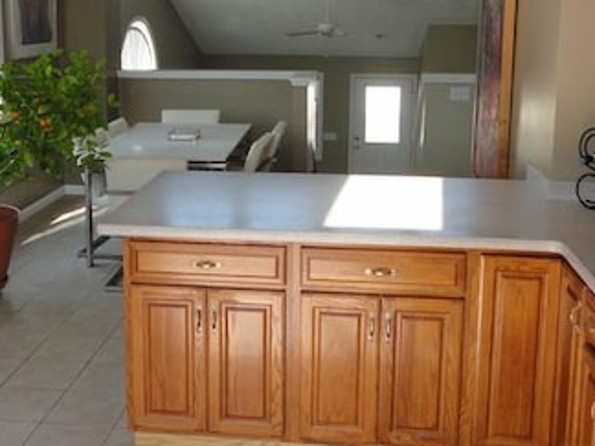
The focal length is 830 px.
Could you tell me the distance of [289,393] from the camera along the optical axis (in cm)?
292

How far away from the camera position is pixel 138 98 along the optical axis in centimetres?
742

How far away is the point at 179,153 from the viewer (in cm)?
520

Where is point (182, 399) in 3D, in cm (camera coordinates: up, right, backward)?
(-62, -41, -295)

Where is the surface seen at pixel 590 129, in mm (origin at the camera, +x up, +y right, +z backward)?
(362, 1115, -3220)

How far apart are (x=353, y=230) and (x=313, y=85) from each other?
4775mm

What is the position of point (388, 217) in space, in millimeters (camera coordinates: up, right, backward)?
(22, 311, -2887)

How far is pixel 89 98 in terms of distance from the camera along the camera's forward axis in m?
4.35

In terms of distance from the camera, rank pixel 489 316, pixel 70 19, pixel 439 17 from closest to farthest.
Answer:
1. pixel 489 316
2. pixel 70 19
3. pixel 439 17

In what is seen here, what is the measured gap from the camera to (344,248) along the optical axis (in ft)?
9.01

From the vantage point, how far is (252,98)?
732 centimetres

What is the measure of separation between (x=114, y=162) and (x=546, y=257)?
295 centimetres

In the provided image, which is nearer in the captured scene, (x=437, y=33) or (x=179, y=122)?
(x=179, y=122)

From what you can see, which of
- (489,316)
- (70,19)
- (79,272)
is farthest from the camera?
(70,19)

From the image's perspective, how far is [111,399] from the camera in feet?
11.4

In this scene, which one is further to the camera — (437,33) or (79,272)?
(437,33)

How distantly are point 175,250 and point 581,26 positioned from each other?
5.66 ft

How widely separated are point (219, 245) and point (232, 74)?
187 inches

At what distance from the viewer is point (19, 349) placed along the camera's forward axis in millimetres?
3929

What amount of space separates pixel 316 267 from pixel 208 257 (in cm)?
36

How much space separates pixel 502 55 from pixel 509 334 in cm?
163

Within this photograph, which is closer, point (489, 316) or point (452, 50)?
point (489, 316)

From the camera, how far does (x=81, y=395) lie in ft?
11.4
